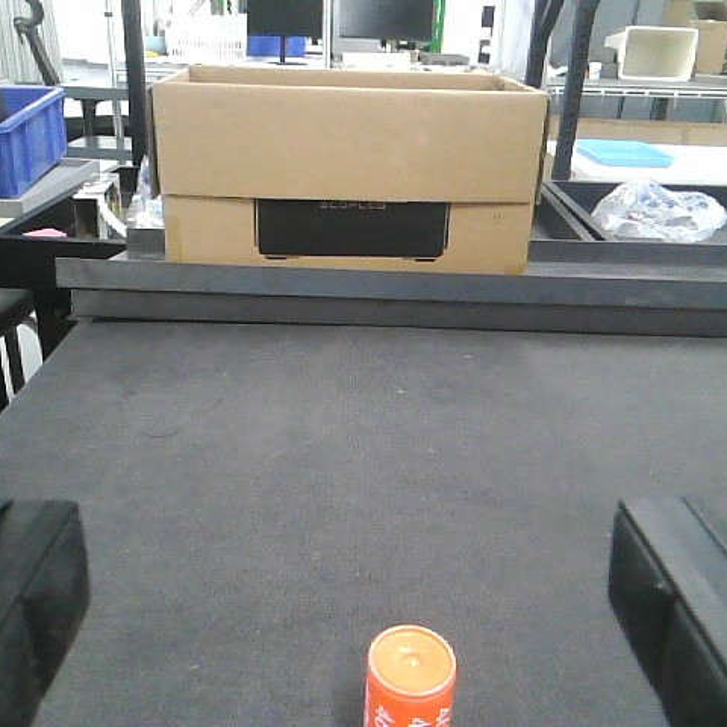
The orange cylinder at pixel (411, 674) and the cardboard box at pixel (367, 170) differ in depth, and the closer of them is the orange cylinder.
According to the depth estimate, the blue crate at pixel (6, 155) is 1362 mm from the camera.
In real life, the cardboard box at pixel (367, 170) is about 441 mm long.
